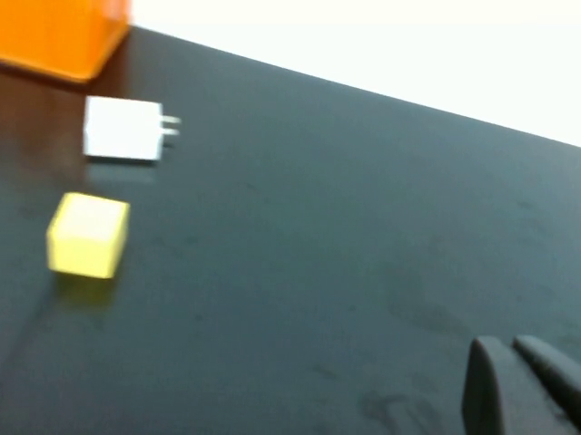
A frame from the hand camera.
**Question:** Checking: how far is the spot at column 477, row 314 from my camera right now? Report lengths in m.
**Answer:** The camera is 0.436 m from the spot at column 477, row 314.

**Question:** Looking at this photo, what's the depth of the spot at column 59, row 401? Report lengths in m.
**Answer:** Approximately 0.299 m.

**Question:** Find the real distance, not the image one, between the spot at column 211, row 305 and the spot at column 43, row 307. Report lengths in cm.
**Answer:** Roughly 10.3 cm in a straight line.

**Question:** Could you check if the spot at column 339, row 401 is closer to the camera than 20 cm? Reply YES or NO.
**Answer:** NO

